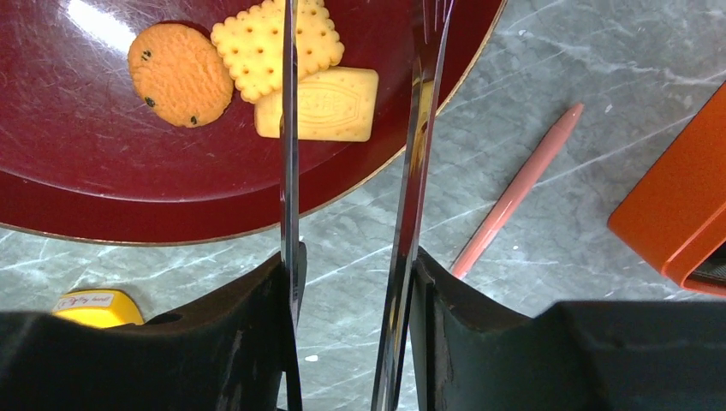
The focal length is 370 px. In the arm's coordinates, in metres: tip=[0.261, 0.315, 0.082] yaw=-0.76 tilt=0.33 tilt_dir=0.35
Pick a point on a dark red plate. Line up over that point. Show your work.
Dark red plate: pixel (114, 175)
Spot straight below the gripper: (345, 194)
Offset right in the image ≈ -0.113 m
Offset up in the image ≈ 0.010 m
Image right, in the arm's axes = (cos(yaw), sin(yaw)) = (cos(-0.76), sin(-0.76)) = (0.725, -0.689)
Image up, in the arm's axes = (-sin(yaw), cos(yaw)) = (0.689, 0.725)
Move = offset right * image right + offset up * image up = -0.113 * (0.725, -0.689) + 0.010 * (0.689, 0.725) = (-0.075, 0.085) m
New position = tip + move = (0.261, 0.315) + (-0.075, 0.085) = (0.186, 0.400) m
Length of the move = sqrt((-0.075)^2 + 0.085^2) = 0.113 m
Lined up to begin with (within 0.02 m)? 0.113 >= 0.02, so no
